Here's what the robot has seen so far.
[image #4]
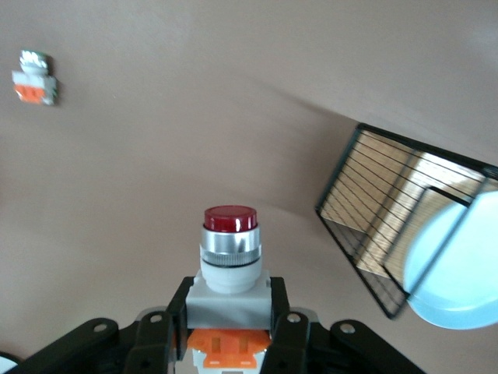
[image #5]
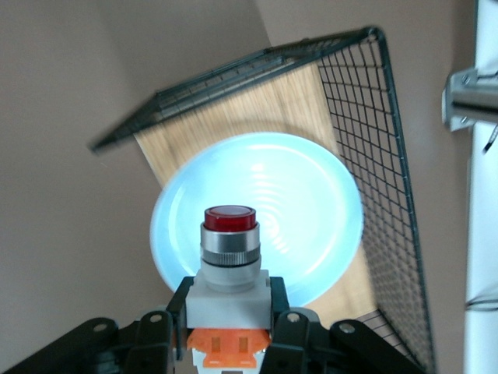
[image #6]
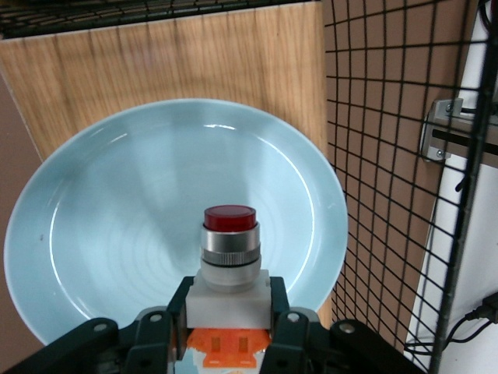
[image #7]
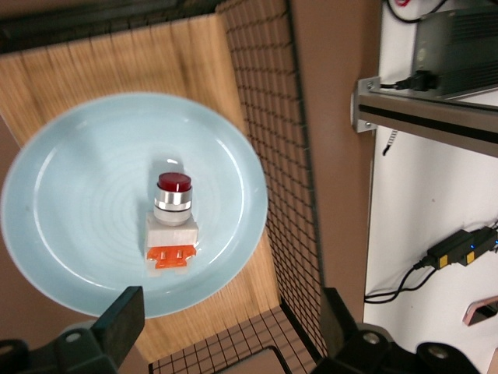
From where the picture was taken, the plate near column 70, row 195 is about 21.3 cm away.
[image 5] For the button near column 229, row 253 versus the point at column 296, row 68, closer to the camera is the button near column 229, row 253.
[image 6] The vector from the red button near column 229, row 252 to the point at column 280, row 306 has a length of 3.2 cm.
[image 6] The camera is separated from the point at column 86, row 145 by 13.2 cm.
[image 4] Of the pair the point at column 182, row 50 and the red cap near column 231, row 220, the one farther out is the point at column 182, row 50.
